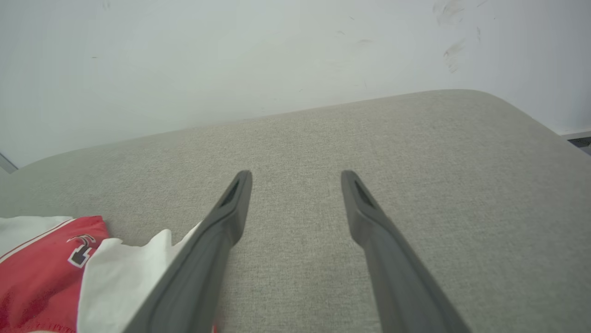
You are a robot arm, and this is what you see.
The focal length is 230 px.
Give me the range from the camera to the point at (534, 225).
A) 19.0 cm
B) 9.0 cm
A) 19.0 cm
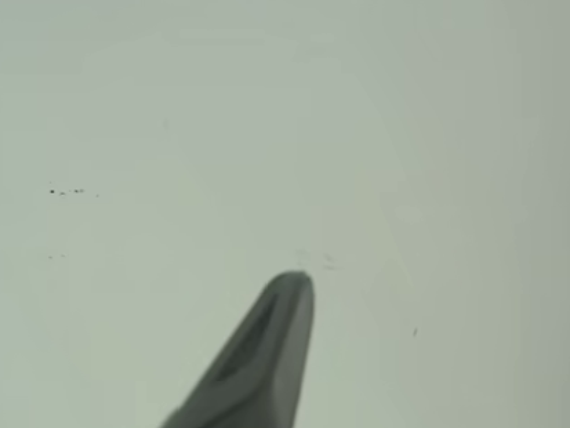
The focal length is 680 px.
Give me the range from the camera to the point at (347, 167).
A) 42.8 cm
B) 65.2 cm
B) 65.2 cm
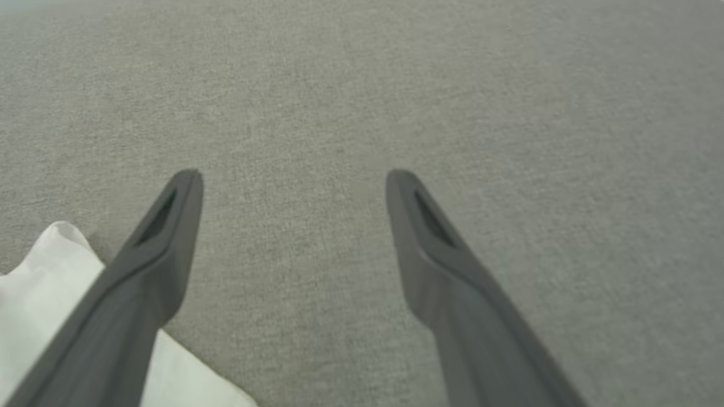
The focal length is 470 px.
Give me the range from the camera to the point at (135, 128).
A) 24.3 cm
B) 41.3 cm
A) 24.3 cm
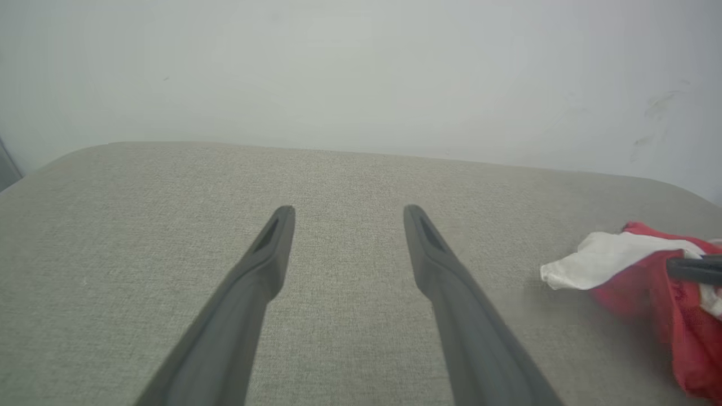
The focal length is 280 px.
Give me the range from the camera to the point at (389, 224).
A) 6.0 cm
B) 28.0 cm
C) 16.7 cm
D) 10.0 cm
B) 28.0 cm
